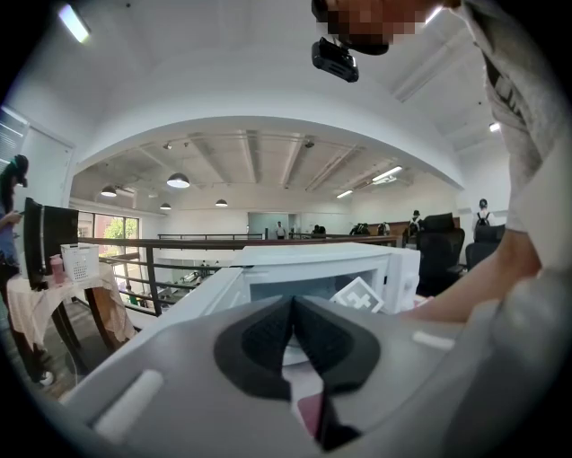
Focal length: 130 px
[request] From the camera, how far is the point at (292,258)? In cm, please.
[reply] The camera is 24.1 cm from the point at (292,258).
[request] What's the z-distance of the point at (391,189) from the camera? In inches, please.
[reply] That's 174.7 in.
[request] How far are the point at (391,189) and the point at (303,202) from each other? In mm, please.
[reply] Roughly 3625 mm.
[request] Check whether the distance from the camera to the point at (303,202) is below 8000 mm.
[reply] Yes.
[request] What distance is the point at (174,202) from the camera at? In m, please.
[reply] Approximately 4.917 m.
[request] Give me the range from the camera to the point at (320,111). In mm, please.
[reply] Around 1175 mm.
